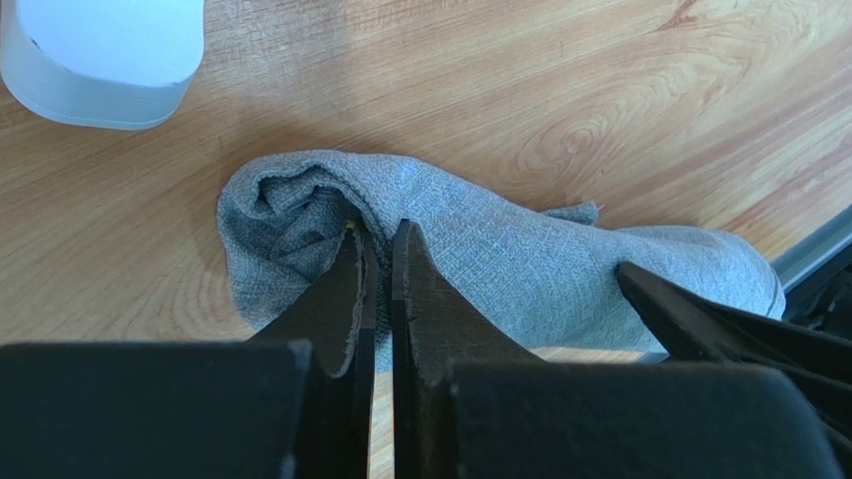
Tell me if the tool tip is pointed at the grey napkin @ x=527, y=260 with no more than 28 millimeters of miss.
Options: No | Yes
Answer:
No
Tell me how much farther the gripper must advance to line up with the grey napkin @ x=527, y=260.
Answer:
7 millimeters
